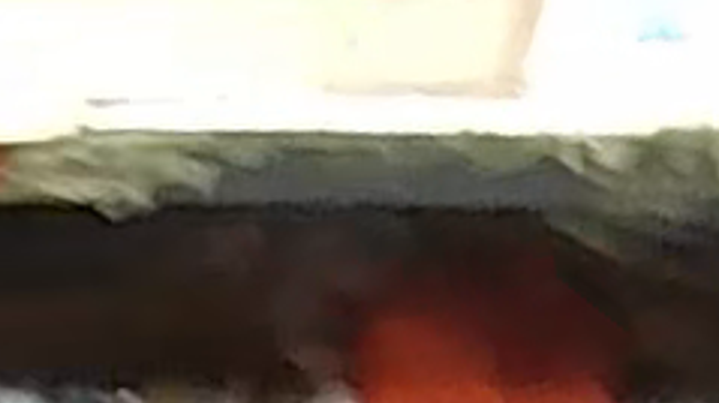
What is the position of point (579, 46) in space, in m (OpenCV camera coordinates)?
(0.115, -0.081, 0.935)

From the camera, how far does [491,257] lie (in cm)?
176.2

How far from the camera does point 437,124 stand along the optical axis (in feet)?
2.937

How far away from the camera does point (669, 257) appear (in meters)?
1.725

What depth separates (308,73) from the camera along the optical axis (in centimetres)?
100.3

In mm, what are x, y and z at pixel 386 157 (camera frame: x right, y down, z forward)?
(14, -22, 896)

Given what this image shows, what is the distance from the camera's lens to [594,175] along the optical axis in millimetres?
866

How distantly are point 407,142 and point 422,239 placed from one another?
88.4 cm

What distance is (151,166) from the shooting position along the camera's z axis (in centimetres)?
92.6

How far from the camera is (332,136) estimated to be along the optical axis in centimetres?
89.6

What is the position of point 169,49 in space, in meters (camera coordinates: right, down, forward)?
(-0.108, -0.087, 1.040)

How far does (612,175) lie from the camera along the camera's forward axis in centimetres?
86.1

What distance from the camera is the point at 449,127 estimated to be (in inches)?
34.99
